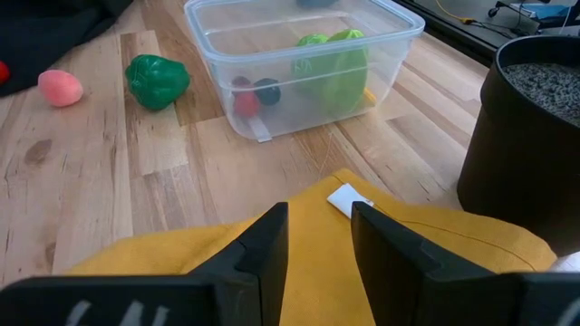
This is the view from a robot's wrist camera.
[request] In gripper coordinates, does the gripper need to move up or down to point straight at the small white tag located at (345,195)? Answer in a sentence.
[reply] In the gripper frame, the vertical direction toward the small white tag located at (345,195) is down.
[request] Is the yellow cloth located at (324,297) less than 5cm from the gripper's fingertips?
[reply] no
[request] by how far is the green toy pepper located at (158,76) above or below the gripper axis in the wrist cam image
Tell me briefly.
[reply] Target offset 3.7cm up.
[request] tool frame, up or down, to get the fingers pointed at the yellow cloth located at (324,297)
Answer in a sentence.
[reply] In the tool frame, pointing straight at the yellow cloth located at (324,297) requires the gripper to move down.
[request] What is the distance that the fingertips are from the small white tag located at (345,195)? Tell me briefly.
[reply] Around 8.9cm to the small white tag located at (345,195).
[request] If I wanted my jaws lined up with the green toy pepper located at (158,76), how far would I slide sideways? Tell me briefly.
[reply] Best guess: 12.8cm left.
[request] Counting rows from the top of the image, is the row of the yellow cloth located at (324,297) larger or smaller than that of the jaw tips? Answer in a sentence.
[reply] The row number is larger for the yellow cloth located at (324,297).
